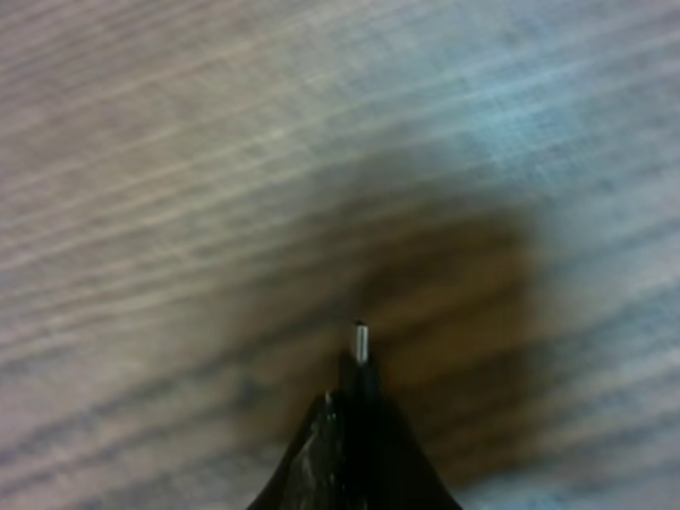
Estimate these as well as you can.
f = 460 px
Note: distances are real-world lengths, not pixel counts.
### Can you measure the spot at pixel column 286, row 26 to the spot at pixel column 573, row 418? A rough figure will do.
4 inches

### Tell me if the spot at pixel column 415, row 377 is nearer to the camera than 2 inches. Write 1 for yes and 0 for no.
0

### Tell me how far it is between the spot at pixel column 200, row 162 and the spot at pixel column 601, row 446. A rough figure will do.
4 inches

